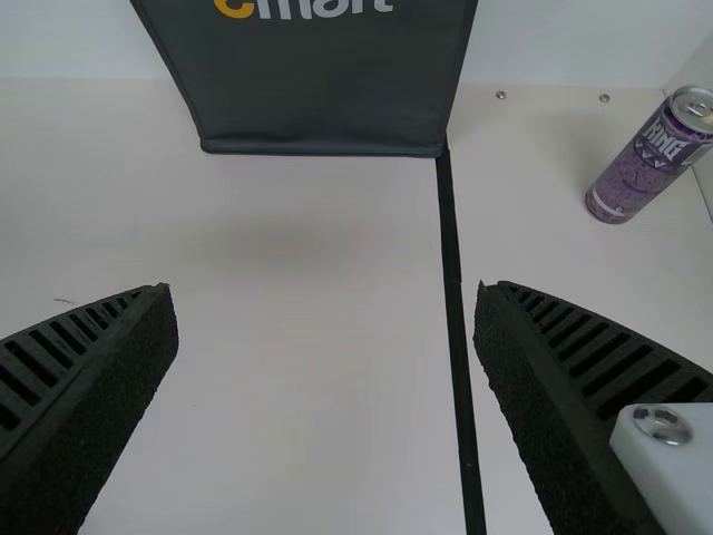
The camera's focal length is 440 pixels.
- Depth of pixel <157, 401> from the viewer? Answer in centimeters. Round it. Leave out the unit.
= 41
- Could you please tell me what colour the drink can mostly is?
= The drink can is mostly purple.
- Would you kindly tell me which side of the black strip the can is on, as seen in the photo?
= The can is to the right of the black strip.
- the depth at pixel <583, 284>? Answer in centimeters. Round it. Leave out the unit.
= 47
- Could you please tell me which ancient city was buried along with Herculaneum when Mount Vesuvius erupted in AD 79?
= The city of Pompeii was buried by that eruption.
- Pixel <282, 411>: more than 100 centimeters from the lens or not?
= No.
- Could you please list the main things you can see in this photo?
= The photo shows a dark bag-like item with lettering on it, a drink can, a black strip and two gripper fingers over a pale surface.
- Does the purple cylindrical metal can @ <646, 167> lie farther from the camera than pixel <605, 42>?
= No.
